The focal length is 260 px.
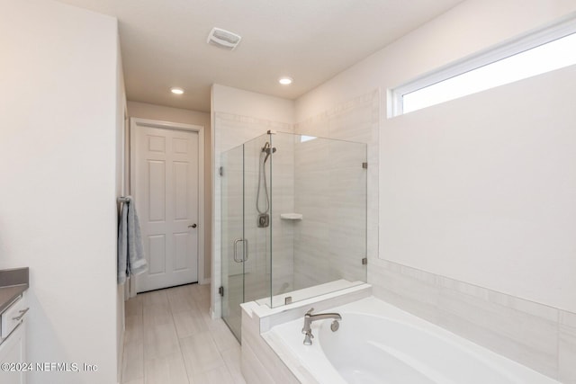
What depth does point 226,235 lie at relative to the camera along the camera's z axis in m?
2.77

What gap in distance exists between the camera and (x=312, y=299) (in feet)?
6.60

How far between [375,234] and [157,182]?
9.58 ft

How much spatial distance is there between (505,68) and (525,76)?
0.12m

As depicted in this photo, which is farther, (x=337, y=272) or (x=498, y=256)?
(x=337, y=272)

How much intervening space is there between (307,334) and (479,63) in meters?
2.01

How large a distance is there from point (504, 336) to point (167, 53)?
3.06 metres

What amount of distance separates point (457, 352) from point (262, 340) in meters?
1.18

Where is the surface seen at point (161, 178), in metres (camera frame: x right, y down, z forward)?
(-1.75, -0.19, 3.61)

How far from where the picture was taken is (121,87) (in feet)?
7.30

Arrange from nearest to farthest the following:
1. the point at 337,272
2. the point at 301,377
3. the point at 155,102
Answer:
1. the point at 301,377
2. the point at 337,272
3. the point at 155,102

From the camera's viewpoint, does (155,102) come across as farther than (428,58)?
Yes

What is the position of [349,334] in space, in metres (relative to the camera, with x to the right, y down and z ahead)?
(0.46, 1.05, 1.94)

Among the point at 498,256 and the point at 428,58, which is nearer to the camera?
the point at 498,256

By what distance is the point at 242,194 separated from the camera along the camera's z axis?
247 cm

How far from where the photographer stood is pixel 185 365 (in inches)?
82.0

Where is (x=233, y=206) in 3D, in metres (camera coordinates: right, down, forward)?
(-0.55, 0.14, 2.63)

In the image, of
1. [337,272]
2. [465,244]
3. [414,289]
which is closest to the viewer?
[465,244]

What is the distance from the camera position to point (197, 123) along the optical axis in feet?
12.5

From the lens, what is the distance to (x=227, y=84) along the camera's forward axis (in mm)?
2840

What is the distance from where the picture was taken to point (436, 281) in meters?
1.77

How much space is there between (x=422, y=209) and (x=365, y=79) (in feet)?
4.05

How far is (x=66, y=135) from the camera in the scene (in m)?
1.58
